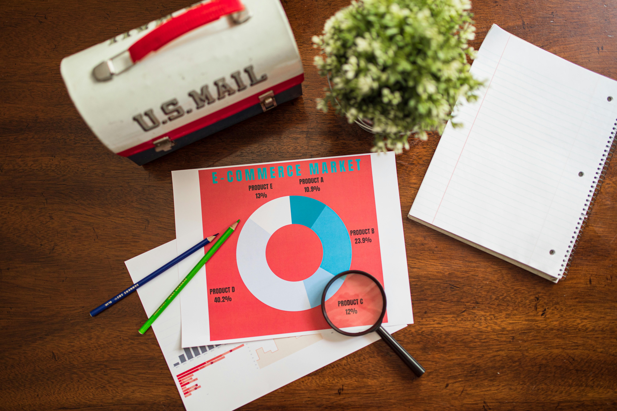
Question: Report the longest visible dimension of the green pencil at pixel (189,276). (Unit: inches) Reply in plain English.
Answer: I'd put the green pencil at pixel (189,276) at 7.1 inches.

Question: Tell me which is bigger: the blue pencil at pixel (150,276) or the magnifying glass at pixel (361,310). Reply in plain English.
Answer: That would be the blue pencil.

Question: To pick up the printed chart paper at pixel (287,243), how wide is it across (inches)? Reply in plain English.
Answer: Around 11.0 inches, I'd say.

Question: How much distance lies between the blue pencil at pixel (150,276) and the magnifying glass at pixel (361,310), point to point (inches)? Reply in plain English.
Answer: approx 10.1 inches

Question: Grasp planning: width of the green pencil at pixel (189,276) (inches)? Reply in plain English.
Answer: 0.3 inches, roughly.

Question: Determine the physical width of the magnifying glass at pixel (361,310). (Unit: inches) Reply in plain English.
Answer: Roughly 2.9 inches.

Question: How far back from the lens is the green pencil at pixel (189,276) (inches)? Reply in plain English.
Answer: That's 18.9 inches.

